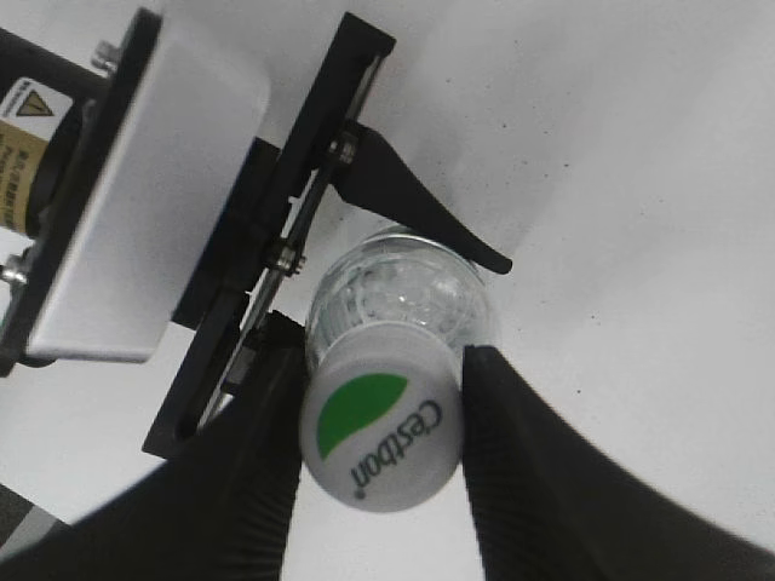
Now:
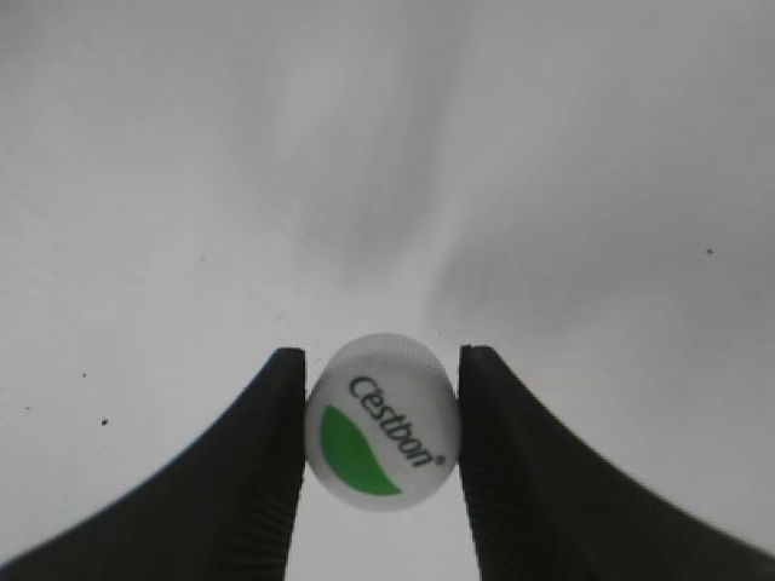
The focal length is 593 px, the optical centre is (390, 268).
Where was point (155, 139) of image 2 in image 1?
[693, 394]
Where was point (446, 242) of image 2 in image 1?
out of view
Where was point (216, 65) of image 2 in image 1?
[741, 368]
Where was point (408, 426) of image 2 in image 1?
moved
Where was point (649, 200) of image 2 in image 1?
out of view
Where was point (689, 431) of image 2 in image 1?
out of view
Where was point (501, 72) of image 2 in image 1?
out of view
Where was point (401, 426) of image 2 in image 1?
moved
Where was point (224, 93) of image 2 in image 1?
[740, 381]
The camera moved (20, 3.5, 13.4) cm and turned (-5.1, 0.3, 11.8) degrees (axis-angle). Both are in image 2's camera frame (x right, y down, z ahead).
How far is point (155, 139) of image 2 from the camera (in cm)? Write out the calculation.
Match in image 1: (693, 394)
Lens distortion: small
With the camera's turn undone = (693, 394) rotated by (5.1, -0.3, -11.8) degrees = (700, 277)
Disparity in x = 700 - 155 = 545 px
Pixels from centre = 700 - 390 = 310 px
Depth = (focal length × move right - pixels from centre × move ahead) / disparity = (593 × 20 - 310 × 13.4) / 545 = (11860 - 4154) / 545 = 7706 / 545 = 14.1 cm
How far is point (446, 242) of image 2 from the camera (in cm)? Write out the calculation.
Match in image 1: out of view, so can't triangulate
Estimated depth ≈ 14.3 cm
